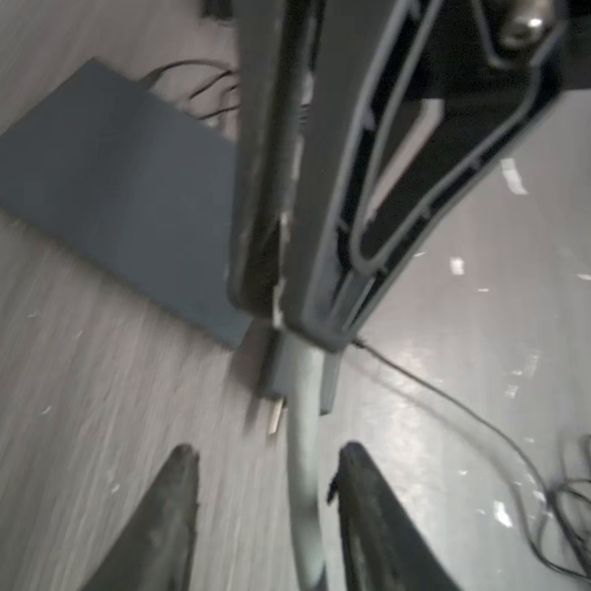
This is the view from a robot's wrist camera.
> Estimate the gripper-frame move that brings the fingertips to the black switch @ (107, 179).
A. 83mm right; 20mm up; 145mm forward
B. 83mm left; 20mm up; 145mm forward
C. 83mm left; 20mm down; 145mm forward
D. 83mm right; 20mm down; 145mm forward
B.
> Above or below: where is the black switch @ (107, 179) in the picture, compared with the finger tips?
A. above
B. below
A.
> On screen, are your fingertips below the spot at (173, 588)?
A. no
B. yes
A.
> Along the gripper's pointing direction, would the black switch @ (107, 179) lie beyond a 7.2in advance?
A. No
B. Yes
A.
